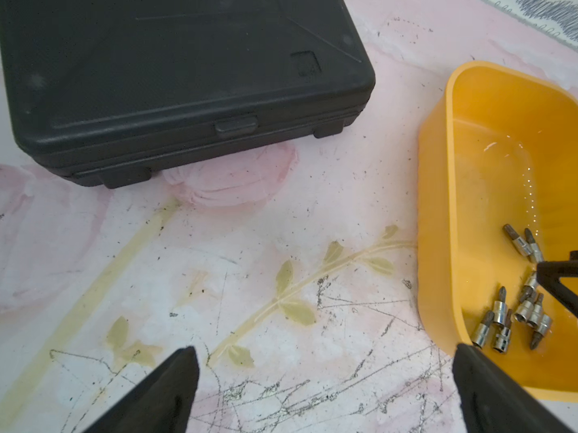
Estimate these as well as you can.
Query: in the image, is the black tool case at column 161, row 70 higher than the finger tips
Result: yes
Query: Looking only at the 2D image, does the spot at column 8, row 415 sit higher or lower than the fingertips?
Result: lower
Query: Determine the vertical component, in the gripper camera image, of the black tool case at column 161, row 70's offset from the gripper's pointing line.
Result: up by 0.083 meters
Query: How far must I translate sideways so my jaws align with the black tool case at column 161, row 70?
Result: left by 0.101 meters
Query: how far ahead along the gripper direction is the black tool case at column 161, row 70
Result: 0.124 meters
